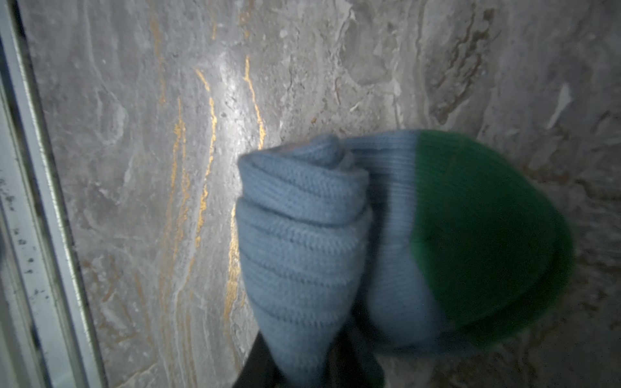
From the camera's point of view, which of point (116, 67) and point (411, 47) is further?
point (116, 67)

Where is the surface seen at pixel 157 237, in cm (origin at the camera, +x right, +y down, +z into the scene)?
(-7.6, 2.4, 11.7)

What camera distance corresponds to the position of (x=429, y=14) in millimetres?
85

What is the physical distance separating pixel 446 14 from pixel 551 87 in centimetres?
4.7

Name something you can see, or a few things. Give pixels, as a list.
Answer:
- light blue sock (302, 235)

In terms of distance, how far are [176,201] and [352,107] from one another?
9.6 cm

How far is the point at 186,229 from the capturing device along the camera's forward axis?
0.373 ft

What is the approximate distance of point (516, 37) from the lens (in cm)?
8.2

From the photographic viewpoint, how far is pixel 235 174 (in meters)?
0.105

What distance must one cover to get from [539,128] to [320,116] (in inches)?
3.36

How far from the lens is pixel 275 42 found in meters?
0.095

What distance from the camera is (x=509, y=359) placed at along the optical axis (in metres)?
0.097

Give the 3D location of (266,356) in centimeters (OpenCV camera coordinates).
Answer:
(-1.0, 4.6, 6.5)

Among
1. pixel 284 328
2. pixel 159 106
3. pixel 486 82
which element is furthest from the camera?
pixel 159 106

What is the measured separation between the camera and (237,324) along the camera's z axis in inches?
4.56

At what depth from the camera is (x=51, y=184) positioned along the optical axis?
0.123 meters

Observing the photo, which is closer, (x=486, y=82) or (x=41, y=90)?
(x=486, y=82)

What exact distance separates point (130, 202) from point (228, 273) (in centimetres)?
6.4
